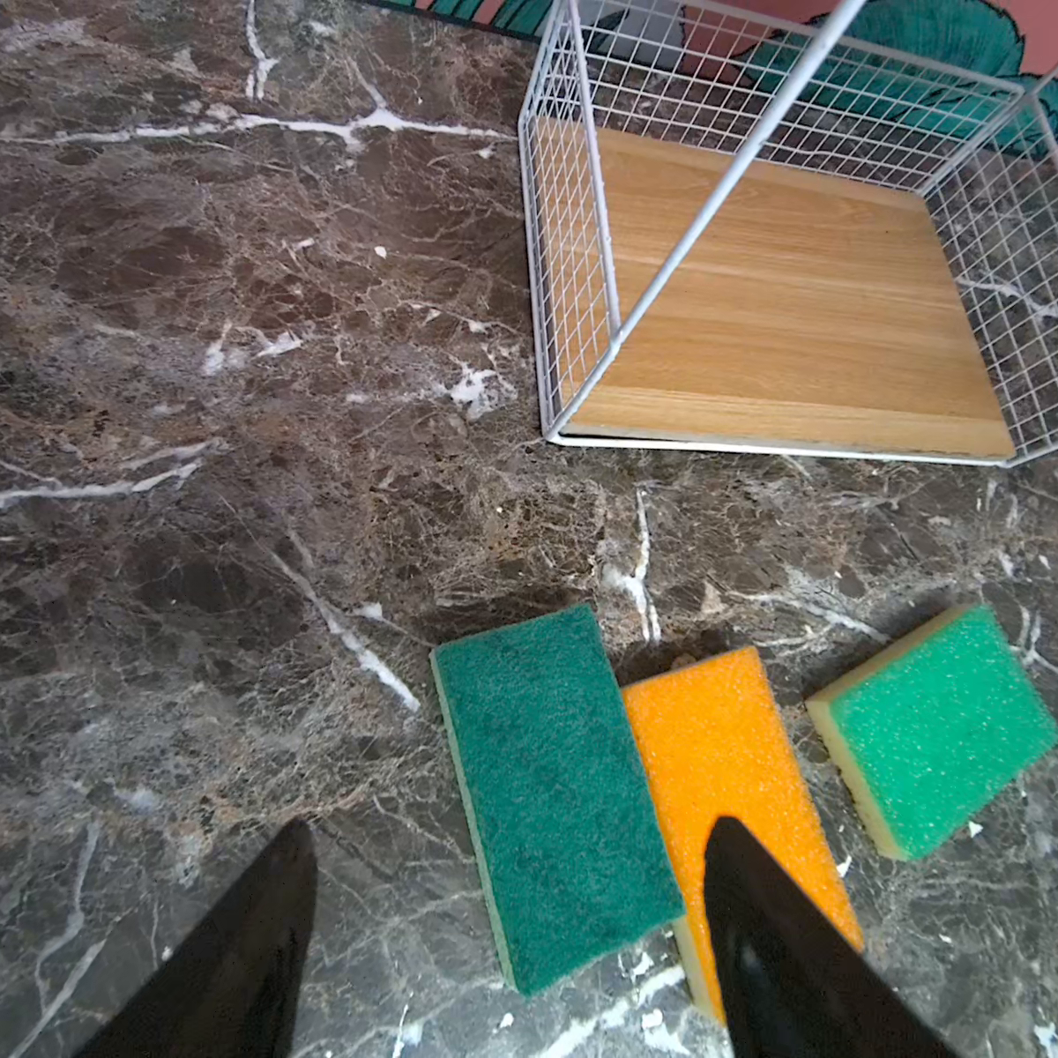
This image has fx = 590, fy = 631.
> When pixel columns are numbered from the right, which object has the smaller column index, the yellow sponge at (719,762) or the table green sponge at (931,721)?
the table green sponge
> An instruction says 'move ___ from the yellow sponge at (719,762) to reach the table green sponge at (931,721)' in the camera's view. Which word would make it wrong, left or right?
left
